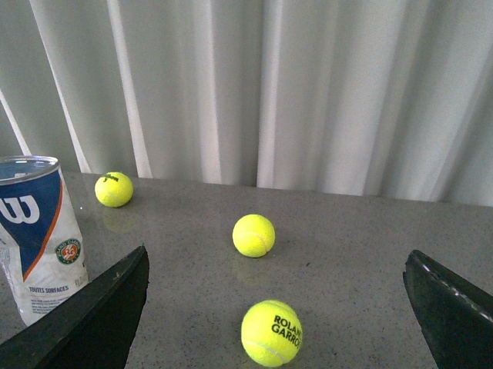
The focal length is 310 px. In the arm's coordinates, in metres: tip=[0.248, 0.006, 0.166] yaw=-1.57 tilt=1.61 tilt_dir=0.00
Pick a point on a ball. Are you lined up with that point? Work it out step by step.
Ball: at (272, 331)
Going straight down, the gripper lands: below the image
Error right in the image ~ 0.013 m
Error up in the image ~ 0.124 m
Image right, in the arm's axes = (cos(yaw), sin(yaw)) = (cos(-1.57), sin(-1.57)) = (0.001, -1.000)
Image up, in the arm's axes = (-sin(yaw), cos(yaw)) = (1.000, 0.001)
Move = error right * image right + error up * image up = 0.013 * (0.001, -1.000) + 0.124 * (1.000, 0.001) = (0.124, -0.013) m
Goal = tip + move = (0.248, 0.006) + (0.124, -0.013) = (0.372, -0.007) m
Length of the move = sqrt(0.124**2 + (-0.013)**2) = 0.125 m
Lined up (within 0.02 m)? 0.125 >= 0.02, so no
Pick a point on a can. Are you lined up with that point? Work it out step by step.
Can: at (38, 235)
Going straight down, the gripper lands: below the image
Error right in the image ~ -0.208 m
Error up in the image ~ 0.157 m
Image right, in the arm's axes = (cos(yaw), sin(yaw)) = (cos(-1.57), sin(-1.57)) = (0.001, -1.000)
Image up, in the arm's axes = (-sin(yaw), cos(yaw)) = (1.000, 0.001)
Move = error right * image right + error up * image up = -0.208 * (0.001, -1.000) + 0.157 * (1.000, 0.001) = (0.157, 0.208) m
Goal = tip + move = (0.248, 0.006) + (0.157, 0.208) = (0.405, 0.214) m
Length of the move = sqrt(0.157**2 + 0.208**2) = 0.261 m
Lined up (within 0.02 m)? 0.261 >= 0.02, so no
